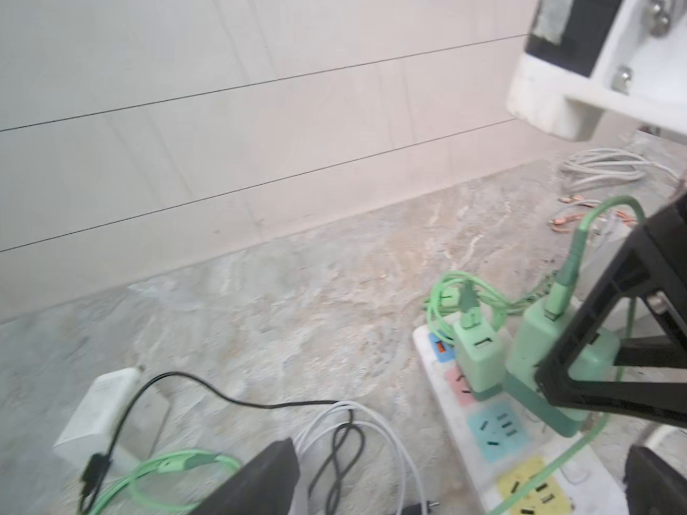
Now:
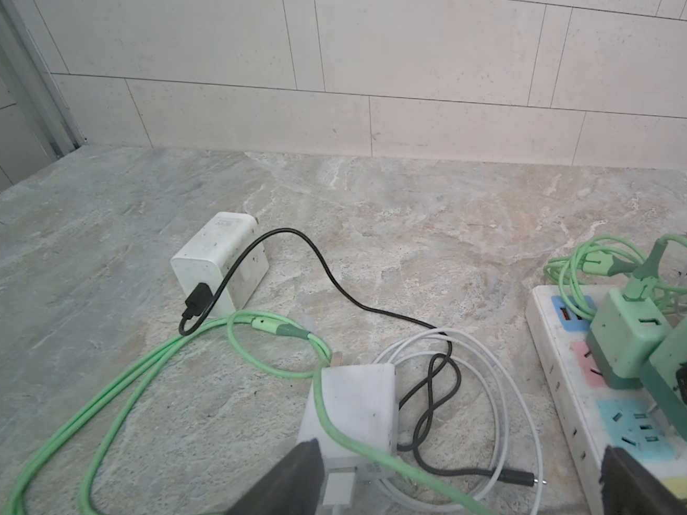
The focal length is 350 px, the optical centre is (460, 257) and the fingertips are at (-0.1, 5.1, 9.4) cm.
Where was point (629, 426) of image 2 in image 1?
[493, 429]
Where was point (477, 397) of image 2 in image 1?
[381, 451]
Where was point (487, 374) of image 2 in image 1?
[384, 427]
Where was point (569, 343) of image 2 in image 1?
[443, 374]
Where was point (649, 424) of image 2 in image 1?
[509, 421]
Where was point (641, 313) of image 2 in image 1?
[476, 337]
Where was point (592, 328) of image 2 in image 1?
[456, 356]
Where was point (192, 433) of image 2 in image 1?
out of view
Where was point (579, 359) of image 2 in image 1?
[452, 385]
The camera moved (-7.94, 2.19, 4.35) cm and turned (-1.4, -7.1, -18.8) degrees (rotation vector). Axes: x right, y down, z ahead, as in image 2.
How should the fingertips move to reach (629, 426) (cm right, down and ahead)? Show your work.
In image 1: (493, 429)
Lens distortion: small
With the camera's turn undone = (493, 429) rotated by (1.4, 7.1, 18.8) degrees = (480, 429)
Shift in x = 480 - 629 = -149 px
Pixels from centre = 480 - 460 = 20 px
Depth = (focal length * move right - pixels from centre * move ahead) / shift = (350 * (-7.94) - 20 * 4.35) / (-149) = (-2779 - 87) / (-149) = -2866 / (-149) = 19.2 cm
Right of the camera ~ 9.4 cm
Down from the camera ~ 8.7 cm
From the fingertips = (right, down, depth) - fingertips = (9.4, 8.7, 19.2) - (-0.1, 5.1, 9.4) = (9.5, 3.6, 9.8) cm
Would closing now pinch that exact spot? no
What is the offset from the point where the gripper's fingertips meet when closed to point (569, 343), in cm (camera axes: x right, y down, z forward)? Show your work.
In image 1: (443, 374)
Lens distortion: small
With the camera's turn undone = (443, 374) rotated by (1.4, 7.1, 18.8) degrees = (451, 360)
Shift in x = 451 - 569 = -118 px
Pixels from centre = 451 - 460 = -9 px
Depth = (focal length * move right - pixels from centre * move ahead) / shift = (350 * (-7.94) - (-9) * 4.35) / (-118) = (-2779 - (-39.15)) / (-118) = -2739.85 / (-118) = 23.2 cm
Right of the camera ~ 7.2 cm
Down from the camera ~ 5.3 cm
From the fingertips = (right, down, depth) - fingertips = (7.2, 5.3, 23.2) - (-0.1, 5.1, 9.4) = (7.3, 0.2, 13.8) cm
Would closing now pinch that exact spot? no
